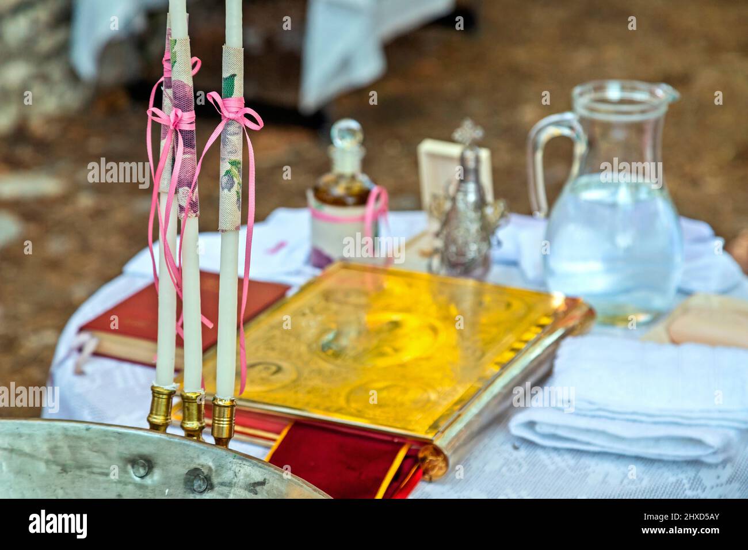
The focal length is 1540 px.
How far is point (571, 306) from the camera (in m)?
1.467
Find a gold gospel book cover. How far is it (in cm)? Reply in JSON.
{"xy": [401, 351], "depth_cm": 139.7}
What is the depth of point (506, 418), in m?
1.363
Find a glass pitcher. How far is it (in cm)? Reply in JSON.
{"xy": [610, 201], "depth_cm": 149.1}
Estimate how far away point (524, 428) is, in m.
1.335
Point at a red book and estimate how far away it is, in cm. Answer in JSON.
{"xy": [144, 313], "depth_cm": 152.2}
